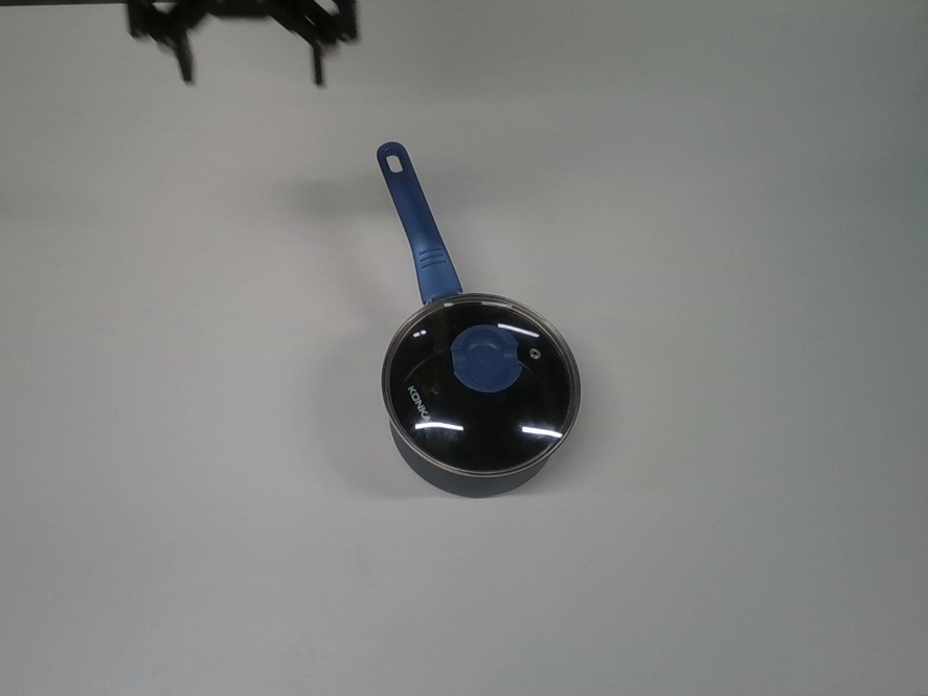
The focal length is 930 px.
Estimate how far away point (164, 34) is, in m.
0.622
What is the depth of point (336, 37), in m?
0.634
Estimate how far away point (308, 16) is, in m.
0.618
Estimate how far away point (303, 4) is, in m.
0.618
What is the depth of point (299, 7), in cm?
61.6
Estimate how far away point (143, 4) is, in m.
0.599
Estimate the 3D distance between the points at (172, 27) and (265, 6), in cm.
7.0
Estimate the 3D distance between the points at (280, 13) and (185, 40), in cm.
8.7
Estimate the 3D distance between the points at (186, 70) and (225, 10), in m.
0.065
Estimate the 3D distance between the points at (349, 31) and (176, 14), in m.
0.115
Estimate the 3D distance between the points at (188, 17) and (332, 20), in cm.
9.5
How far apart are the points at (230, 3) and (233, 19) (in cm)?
1.4
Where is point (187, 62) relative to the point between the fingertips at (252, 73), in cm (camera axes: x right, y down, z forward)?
-4.2, -0.2, -2.0
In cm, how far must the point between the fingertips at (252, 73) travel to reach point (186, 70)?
4.7
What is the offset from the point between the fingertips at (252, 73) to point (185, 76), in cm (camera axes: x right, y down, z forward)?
-4.5, 0.6, -1.3
